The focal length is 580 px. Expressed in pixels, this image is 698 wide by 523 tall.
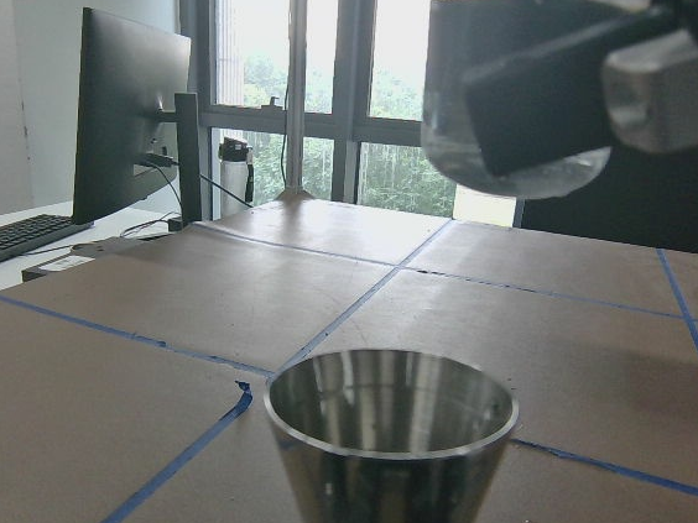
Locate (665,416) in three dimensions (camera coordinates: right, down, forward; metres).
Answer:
(0.289, 0.142, 0.529)

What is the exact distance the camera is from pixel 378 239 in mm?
1065

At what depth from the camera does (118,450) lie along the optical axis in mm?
425

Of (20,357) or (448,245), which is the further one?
(448,245)

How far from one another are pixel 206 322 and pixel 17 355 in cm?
19.2

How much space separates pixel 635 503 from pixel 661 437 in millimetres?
109

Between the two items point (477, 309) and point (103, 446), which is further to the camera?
point (477, 309)

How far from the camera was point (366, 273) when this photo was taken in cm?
86.4

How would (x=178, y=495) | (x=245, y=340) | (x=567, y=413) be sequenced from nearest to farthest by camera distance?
1. (x=178, y=495)
2. (x=567, y=413)
3. (x=245, y=340)

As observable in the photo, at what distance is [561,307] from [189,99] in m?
0.753

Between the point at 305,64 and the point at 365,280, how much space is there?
0.648 m

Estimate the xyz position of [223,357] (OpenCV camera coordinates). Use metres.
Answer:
(-0.127, 0.098, 0.577)

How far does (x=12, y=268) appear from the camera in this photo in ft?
3.517

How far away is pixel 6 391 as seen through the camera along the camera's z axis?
488mm

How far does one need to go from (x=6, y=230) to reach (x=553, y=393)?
1191mm

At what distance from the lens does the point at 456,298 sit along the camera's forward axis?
79.1 cm

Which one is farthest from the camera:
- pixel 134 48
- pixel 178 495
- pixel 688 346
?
pixel 134 48

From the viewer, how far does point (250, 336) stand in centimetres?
62.9

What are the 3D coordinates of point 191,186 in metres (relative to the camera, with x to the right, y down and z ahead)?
(-0.310, -0.148, 1.128)

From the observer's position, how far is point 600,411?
1.734 feet

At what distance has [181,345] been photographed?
0.597m

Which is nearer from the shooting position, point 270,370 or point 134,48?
point 270,370

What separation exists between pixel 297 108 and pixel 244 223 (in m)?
0.344
